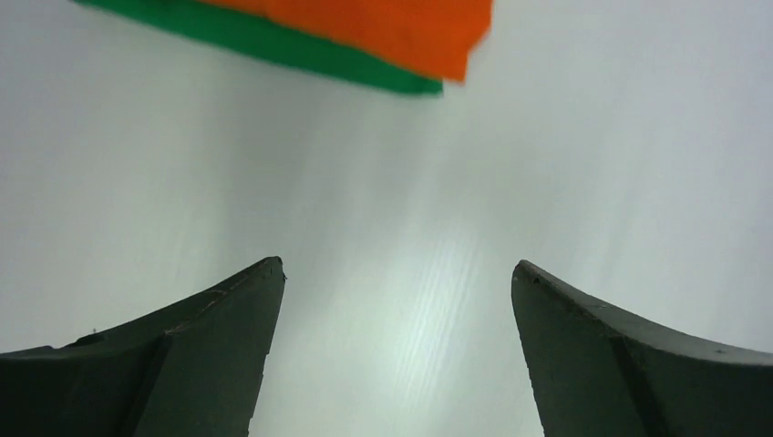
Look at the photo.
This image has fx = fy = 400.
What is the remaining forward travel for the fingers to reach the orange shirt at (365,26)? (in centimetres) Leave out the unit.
19.7
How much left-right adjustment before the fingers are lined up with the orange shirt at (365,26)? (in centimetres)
1.9 to the left
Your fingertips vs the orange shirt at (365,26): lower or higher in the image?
lower
